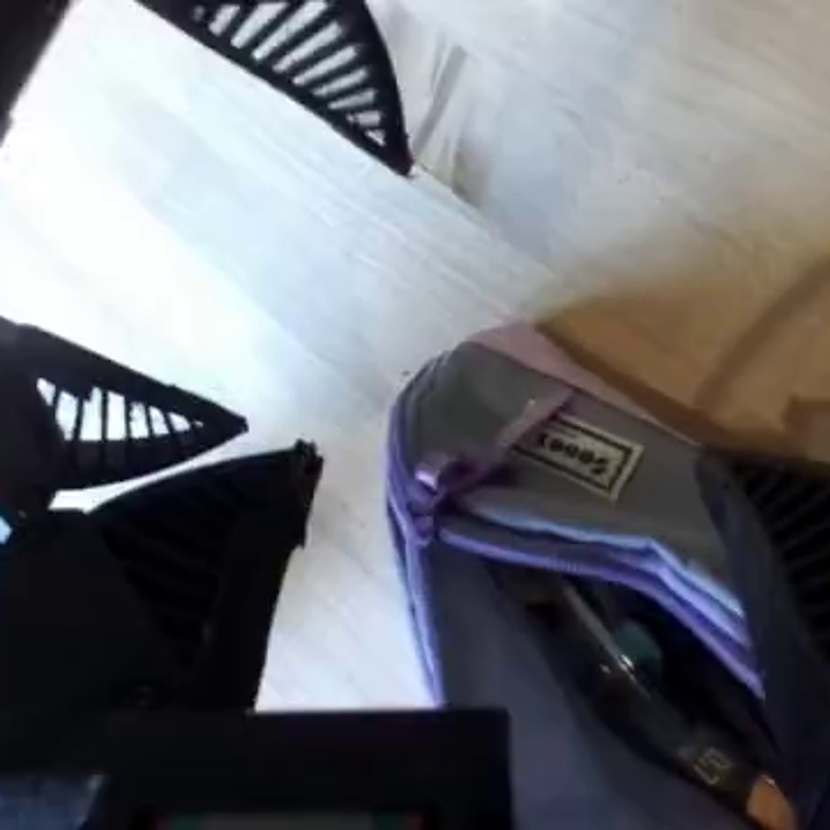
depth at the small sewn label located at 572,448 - 25.4 centimeters.
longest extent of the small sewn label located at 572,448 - 3.1 centimeters.
